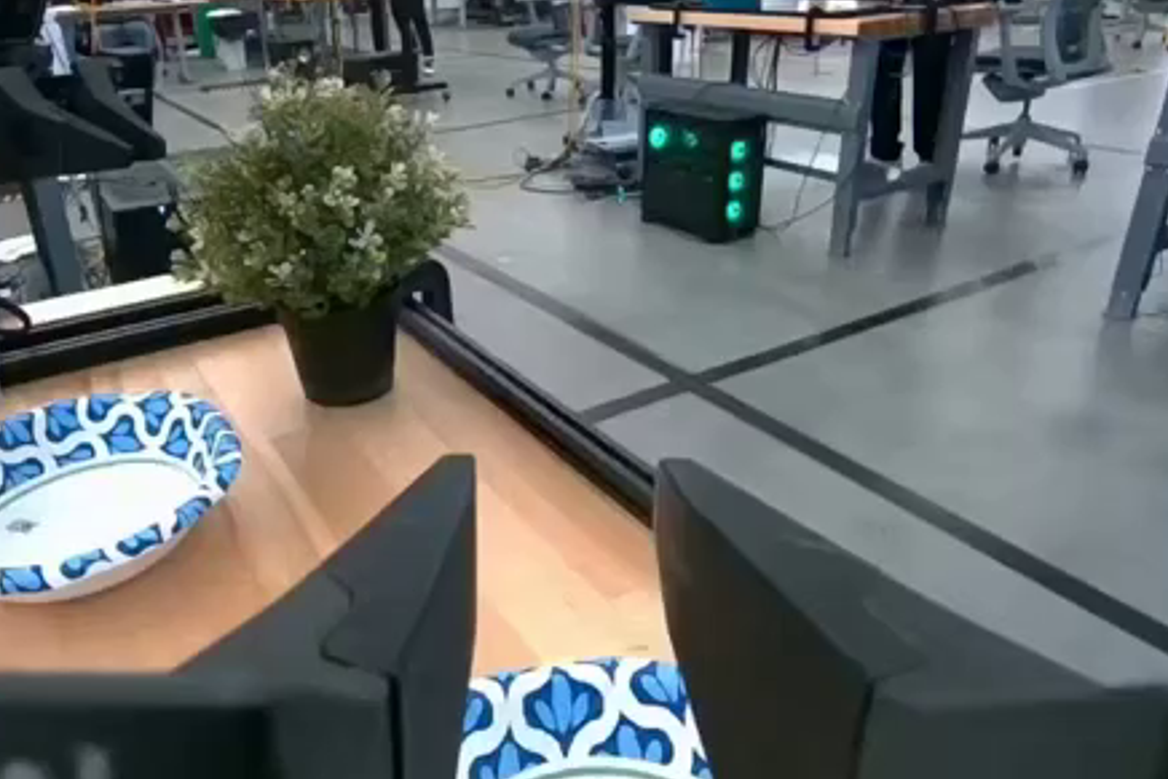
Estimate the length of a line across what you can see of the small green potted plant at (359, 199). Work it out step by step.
True span ≈ 15.5 cm
Endpoints: (266, 303), (426, 127)
Span in pixels = √((426 - 266)² + (303 - 127)²) = 238 px
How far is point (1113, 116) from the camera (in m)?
4.841
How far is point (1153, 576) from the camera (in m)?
1.685
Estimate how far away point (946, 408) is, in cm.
234.4
